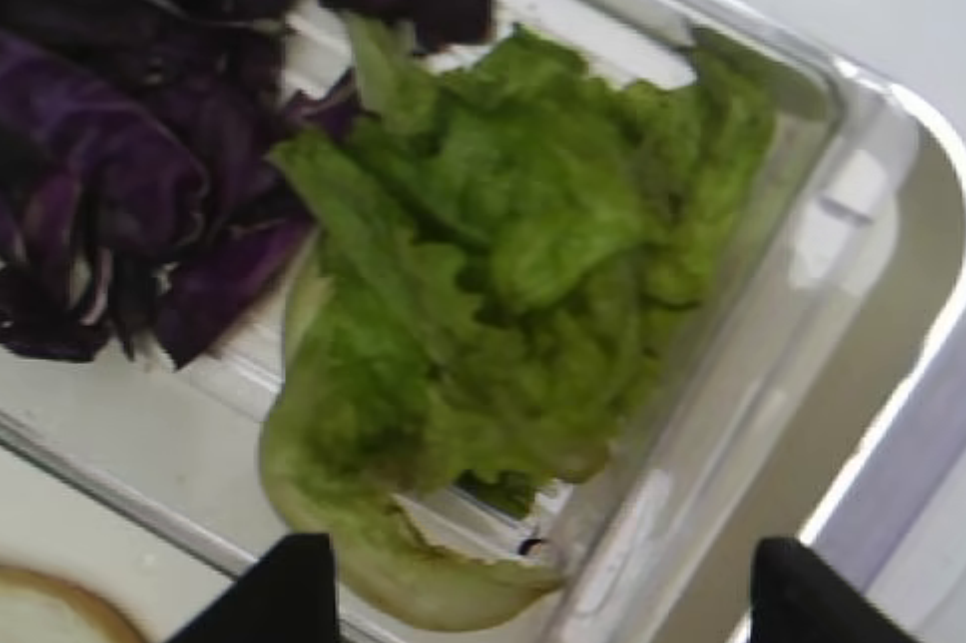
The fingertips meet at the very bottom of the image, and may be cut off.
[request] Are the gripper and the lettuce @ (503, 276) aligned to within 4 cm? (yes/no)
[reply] Yes
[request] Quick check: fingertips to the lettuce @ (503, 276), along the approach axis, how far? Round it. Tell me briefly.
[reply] Around 7 cm forward.
